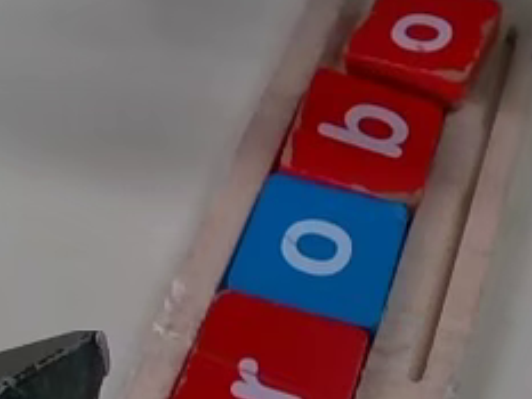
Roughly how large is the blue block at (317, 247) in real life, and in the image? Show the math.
Physical size ~ 3.1 cm
Edges: (248, 228), (393, 269)
Size in the image = sqrt((393 - 248)**2 + (269 - 228)**2) = 151 px
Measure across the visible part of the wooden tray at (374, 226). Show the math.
Physical size ~ 5.9 cm
Edges: (226, 177), (486, 264)
Size in the image = sqrt((486 - 226)**2 + (264 - 177)**2) = 274 px
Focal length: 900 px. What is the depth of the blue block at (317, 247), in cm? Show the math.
Depth = focal length * physical size / size in the image = 900 * 3.1 / 151 = 18.5 cm
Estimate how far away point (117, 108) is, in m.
0.21
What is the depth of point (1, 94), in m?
0.21
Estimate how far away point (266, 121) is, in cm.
20.6
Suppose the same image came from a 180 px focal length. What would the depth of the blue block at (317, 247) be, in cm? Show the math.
Depth = focal length * physical size / size in the image = 180 * 3.1 / 151 = 3.7 cm
